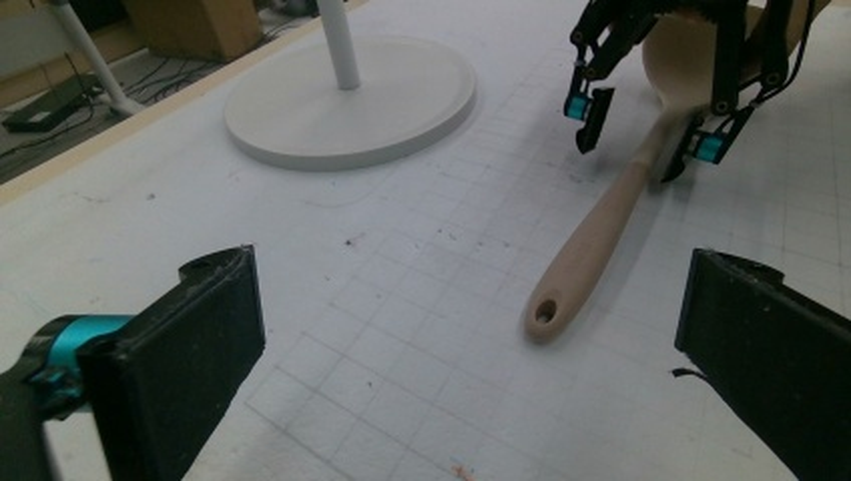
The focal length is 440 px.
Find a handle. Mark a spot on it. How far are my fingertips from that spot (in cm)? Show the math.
Where the fingertips would meet: pixel (462, 269), depth ≈ 11.4 cm
Handle: pixel (562, 291), depth ≈ 19.9 cm
Forward = object depth − fingertip depth = 19.9 − 11.4 = 8.5 cm
Right of the fingertips ≈ 5.3 cm
Down from the fingertips ≈ 1.6 cm
Total distance = √(forward² + right² + down²) = √(8.5² + 5.3² + 1.6²) = 10.1 cm
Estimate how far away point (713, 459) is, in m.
0.158
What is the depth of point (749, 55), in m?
0.219
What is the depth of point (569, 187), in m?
0.275
